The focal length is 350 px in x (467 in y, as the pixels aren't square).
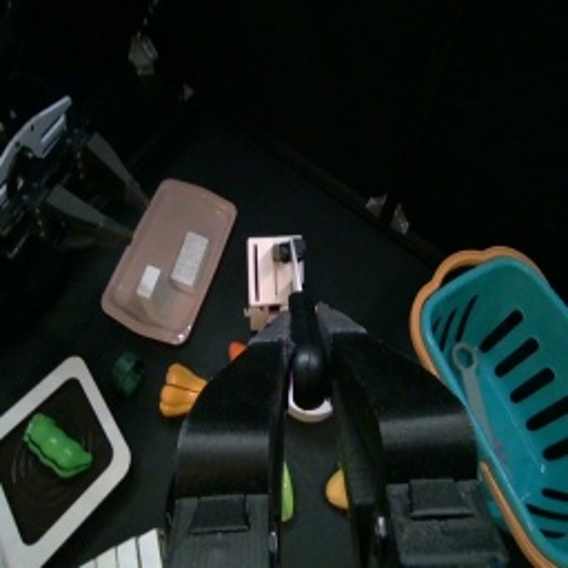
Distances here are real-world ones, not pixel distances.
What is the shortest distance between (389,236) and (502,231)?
0.174m

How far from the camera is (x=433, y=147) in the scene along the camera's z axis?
503 mm

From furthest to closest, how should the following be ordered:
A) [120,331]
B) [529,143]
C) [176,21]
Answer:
[176,21] → [120,331] → [529,143]

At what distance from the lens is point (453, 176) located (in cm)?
50.8

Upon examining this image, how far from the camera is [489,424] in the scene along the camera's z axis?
0.496 m

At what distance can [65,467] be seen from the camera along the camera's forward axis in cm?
39.9

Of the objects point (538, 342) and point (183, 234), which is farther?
point (183, 234)

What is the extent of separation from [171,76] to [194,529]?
30.43 inches

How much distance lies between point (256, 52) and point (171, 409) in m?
0.445

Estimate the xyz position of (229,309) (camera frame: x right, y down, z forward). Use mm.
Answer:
(-88, 32, 551)

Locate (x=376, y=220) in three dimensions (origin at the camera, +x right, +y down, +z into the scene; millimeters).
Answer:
(160, -82, 619)

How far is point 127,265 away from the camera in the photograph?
55.8 centimetres

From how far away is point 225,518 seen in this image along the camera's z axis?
6.9 cm

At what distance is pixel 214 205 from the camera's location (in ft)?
2.015

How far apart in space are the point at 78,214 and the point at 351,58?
0.387 meters

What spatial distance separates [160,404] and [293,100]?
42.1cm

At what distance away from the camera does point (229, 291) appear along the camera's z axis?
1.846ft

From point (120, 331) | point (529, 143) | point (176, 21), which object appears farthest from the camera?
point (176, 21)

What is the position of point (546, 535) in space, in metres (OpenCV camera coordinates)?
(0.299, 0.217, 0.395)

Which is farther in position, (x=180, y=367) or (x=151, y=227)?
(x=151, y=227)

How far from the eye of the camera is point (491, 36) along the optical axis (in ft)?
1.279

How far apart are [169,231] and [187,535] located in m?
0.561

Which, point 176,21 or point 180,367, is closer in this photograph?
point 180,367
